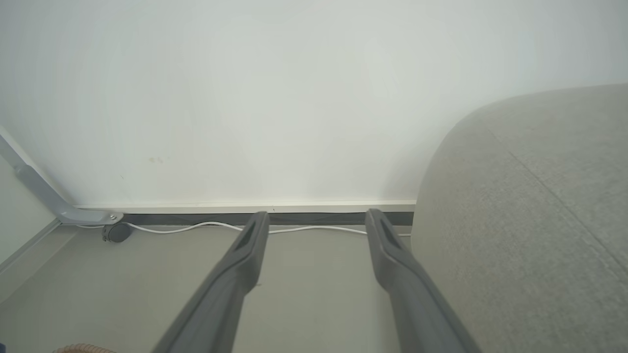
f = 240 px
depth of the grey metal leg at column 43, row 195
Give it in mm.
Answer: About 640 mm
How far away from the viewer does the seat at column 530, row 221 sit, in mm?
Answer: About 150 mm
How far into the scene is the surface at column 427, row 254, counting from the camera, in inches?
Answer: About 12.0 in
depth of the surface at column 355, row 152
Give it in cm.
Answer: About 49.5 cm
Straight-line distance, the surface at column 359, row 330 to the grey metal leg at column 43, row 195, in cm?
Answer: About 88.7 cm
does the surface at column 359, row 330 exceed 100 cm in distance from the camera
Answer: No
